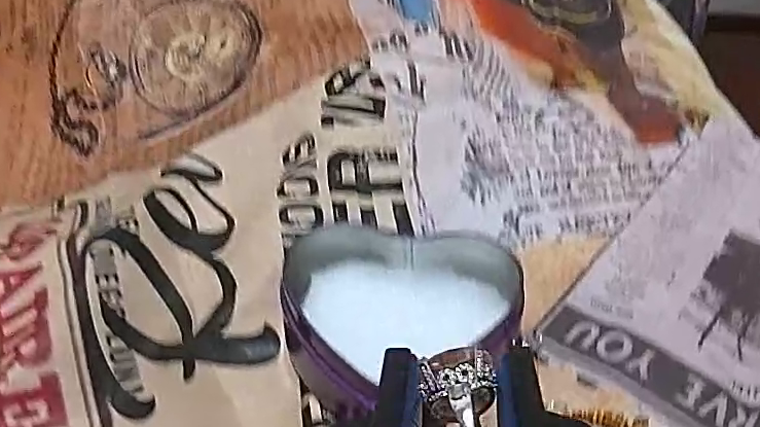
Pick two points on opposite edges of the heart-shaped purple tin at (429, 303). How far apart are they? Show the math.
Physical size: about 9.8 cm
Edge pixels: (286, 329), (522, 287)
Apparent size = sqrt((522 - 286)^2 + (329 - 287)^2) = 240 px
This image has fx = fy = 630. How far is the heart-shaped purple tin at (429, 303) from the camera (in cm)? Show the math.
Depth = focal length * physical size / apparent size = 630 * 9.8 / 240 = 25.7 cm
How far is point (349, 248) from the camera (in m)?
0.281
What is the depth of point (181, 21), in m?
0.551
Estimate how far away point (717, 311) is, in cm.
29.5
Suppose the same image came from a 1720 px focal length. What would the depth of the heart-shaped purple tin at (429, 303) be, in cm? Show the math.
Depth = focal length * physical size / apparent size = 1720 * 9.8 / 240 = 70.2 cm
